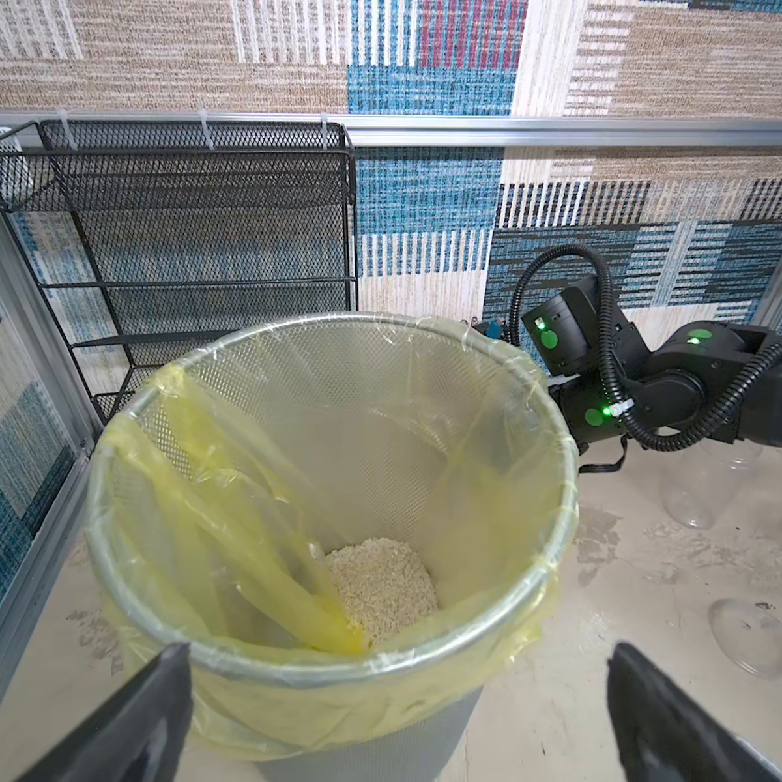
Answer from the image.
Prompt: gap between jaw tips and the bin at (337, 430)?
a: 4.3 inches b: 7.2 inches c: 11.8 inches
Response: c

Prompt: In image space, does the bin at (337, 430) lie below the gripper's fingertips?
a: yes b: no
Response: b

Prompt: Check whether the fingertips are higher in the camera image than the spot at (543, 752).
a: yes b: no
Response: a

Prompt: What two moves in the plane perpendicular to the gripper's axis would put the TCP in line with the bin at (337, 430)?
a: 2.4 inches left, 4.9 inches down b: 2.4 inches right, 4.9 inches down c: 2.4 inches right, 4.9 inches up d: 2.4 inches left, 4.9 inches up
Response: a

